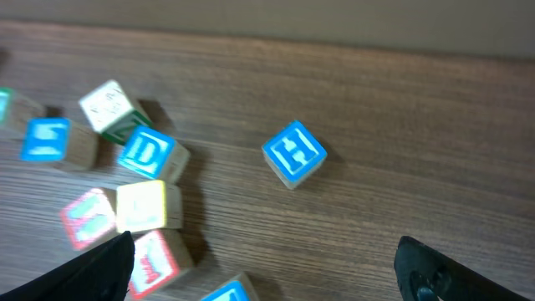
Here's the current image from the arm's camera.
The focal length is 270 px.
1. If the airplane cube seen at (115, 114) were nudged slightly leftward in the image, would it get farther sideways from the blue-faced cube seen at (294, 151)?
yes
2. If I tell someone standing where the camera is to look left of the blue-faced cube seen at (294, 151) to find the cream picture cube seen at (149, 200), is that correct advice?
yes
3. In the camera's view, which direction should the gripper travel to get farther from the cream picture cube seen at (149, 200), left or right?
right
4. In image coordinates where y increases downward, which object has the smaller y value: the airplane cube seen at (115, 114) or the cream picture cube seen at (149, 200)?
the airplane cube
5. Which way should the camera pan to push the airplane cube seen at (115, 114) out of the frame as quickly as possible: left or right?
right
